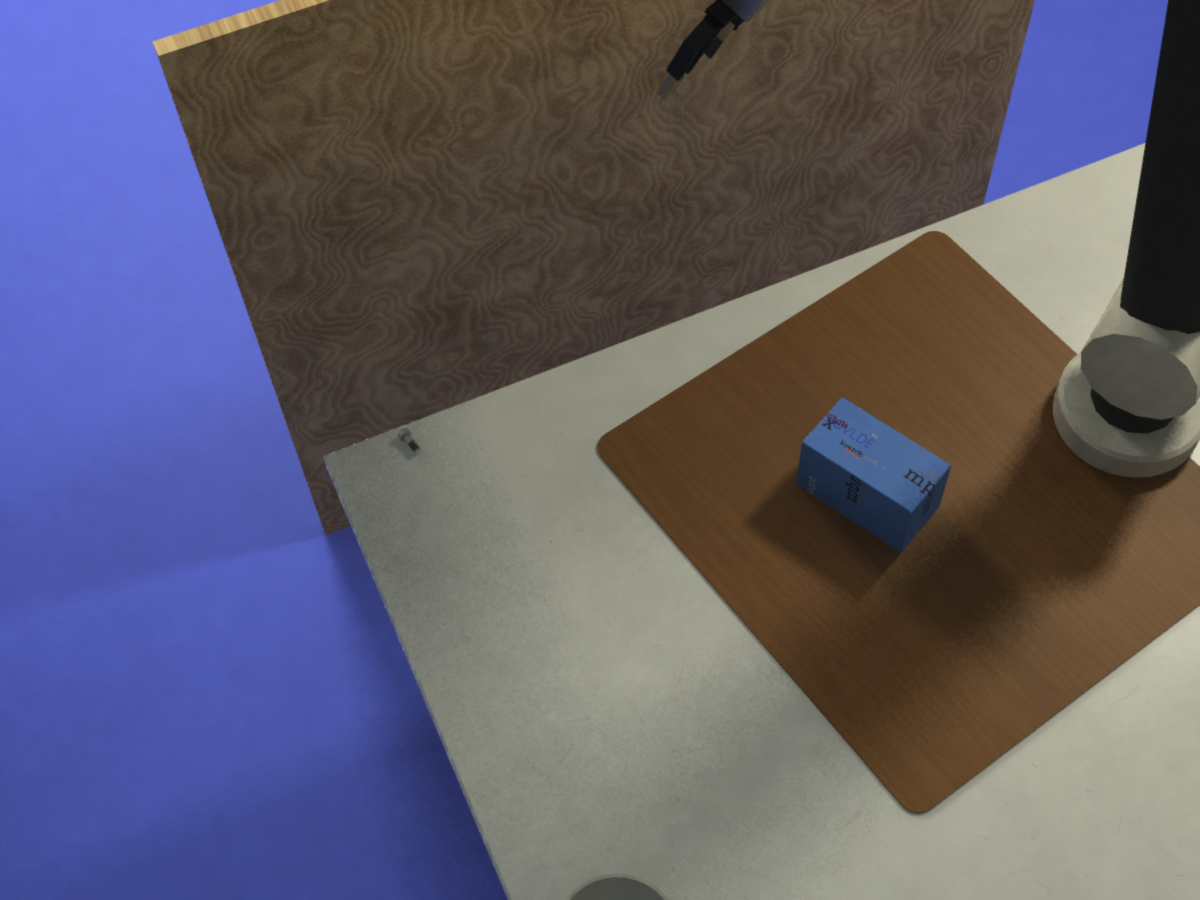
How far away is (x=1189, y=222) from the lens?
131.9cm

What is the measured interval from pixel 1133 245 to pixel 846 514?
35.5cm

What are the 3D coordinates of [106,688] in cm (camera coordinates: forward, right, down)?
(215.7, -63.7, 30.8)

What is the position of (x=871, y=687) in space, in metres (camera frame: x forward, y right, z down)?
(1.468, 0.239, 0.209)

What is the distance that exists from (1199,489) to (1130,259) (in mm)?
277

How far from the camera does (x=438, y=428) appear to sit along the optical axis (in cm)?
162.8

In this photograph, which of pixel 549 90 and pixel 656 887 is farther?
pixel 549 90

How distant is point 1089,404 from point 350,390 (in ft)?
2.922

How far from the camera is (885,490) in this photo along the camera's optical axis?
58.54 inches

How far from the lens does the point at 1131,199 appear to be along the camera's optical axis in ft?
5.753

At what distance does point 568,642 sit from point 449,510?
0.180 m

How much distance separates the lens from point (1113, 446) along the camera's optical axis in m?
1.550

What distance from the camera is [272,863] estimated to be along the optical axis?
202.8 centimetres

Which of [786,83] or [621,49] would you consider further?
[786,83]

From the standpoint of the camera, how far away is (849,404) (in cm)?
153.6

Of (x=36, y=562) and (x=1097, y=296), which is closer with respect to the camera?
(x=1097, y=296)

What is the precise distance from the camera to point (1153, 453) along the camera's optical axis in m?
1.545
